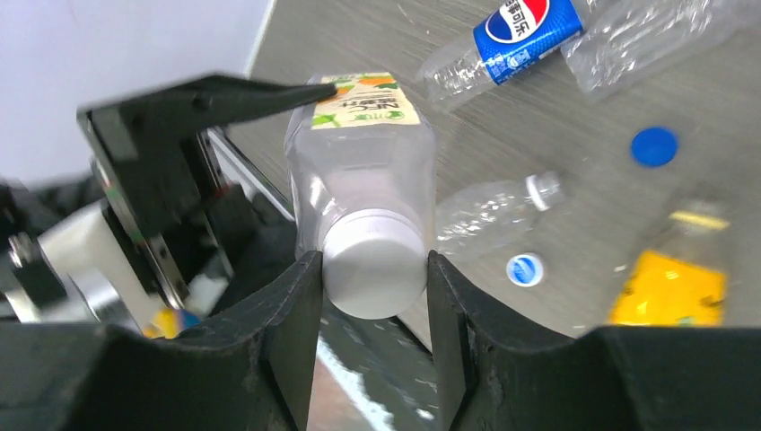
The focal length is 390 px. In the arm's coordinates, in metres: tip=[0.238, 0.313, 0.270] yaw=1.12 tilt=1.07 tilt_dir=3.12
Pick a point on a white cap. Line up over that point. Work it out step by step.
White cap: at (373, 247)
Where the gripper would land: (374, 260)
Gap right in the picture ≈ 0.012 m
Gap up in the picture ≈ 0.006 m
Picture right, in the arm's axes = (cos(yaw), sin(yaw)) = (cos(1.12), sin(1.12)) = (0.436, 0.900)
Picture up, in the arm's axes = (-sin(yaw), cos(yaw)) = (-0.900, 0.436)
Move = gap right × picture right + gap up × picture up = 0.012 × (0.436, 0.900) + 0.006 × (-0.900, 0.436) = (0.000, 0.013) m
Goal = tip + move = (0.238, 0.313) + (0.000, 0.013) = (0.238, 0.326) m
Length of the move = √(0.000² + 0.013²) = 0.013 m
Lined up to begin with (within 0.02 m)? 0.013 < 0.02, so yes
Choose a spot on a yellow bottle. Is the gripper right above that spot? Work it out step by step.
Yellow bottle: at (675, 289)
Where the gripper would land: (374, 260)
Gap right in the picture ≈ 0.094 m
Gap up in the picture ≈ -0.026 m
Picture right, in the arm's axes = (cos(yaw), sin(yaw)) = (cos(1.12), sin(1.12)) = (0.436, 0.900)
Picture up, in the arm's axes = (-sin(yaw), cos(yaw)) = (-0.900, 0.436)
Move = gap right × picture right + gap up × picture up = 0.094 × (0.436, 0.900) + (-0.026) × (-0.900, 0.436) = (0.064, 0.073) m
Goal = tip + move = (0.238, 0.313) + (0.064, 0.073) = (0.302, 0.386) m
Length of the move = √(0.064² + 0.073²) = 0.097 m
Lined up (within 0.02 m)? 0.097 ≥ 0.02, so no
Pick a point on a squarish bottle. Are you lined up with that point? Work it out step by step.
Squarish bottle: at (360, 141)
Where the gripper would land: (374, 260)
Gap right in the picture ≈ -0.013 m
Gap up in the picture ≈ 0.049 m
Picture right, in the arm's axes = (cos(yaw), sin(yaw)) = (cos(1.12), sin(1.12)) = (0.436, 0.900)
Picture up, in the arm's axes = (-sin(yaw), cos(yaw)) = (-0.900, 0.436)
Move = gap right × picture right + gap up × picture up = -0.013 × (0.436, 0.900) + 0.049 × (-0.900, 0.436) = (-0.050, 0.010) m
Goal = tip + move = (0.238, 0.313) + (-0.050, 0.010) = (0.188, 0.323) m
Length of the move = √((-0.050)² + 0.010²) = 0.051 m
Lined up (within 0.02 m)? 0.051 ≥ 0.02, so no
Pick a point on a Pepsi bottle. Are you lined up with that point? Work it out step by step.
Pepsi bottle: at (529, 26)
Where the gripper would land: (374, 260)
Gap right in the picture ≈ 0.004 m
Gap up in the picture ≈ 0.178 m
Picture right, in the arm's axes = (cos(yaw), sin(yaw)) = (cos(1.12), sin(1.12)) = (0.436, 0.900)
Picture up, in the arm's axes = (-sin(yaw), cos(yaw)) = (-0.900, 0.436)
Move = gap right × picture right + gap up × picture up = 0.004 × (0.436, 0.900) + 0.178 × (-0.900, 0.436) = (-0.158, 0.081) m
Goal = tip + move = (0.238, 0.313) + (-0.158, 0.081) = (0.080, 0.394) m
Length of the move = √((-0.158)² + 0.081²) = 0.178 m
Lined up (within 0.02 m)? 0.178 ≥ 0.02, so no
